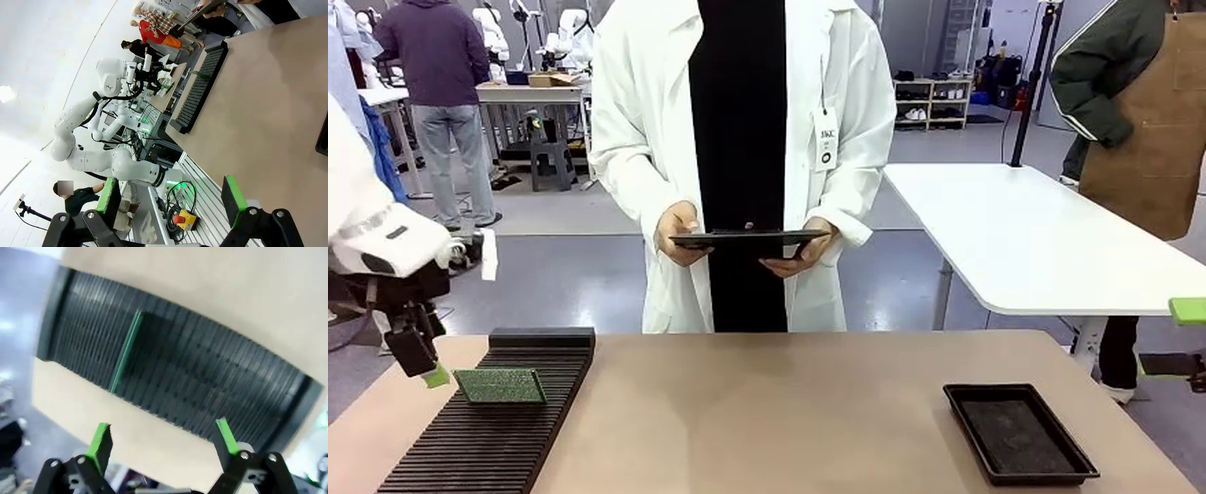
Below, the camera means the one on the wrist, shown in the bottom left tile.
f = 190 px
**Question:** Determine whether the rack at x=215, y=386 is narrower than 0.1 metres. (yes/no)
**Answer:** no

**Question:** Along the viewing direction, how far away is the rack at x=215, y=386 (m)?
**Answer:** approx. 0.272 metres

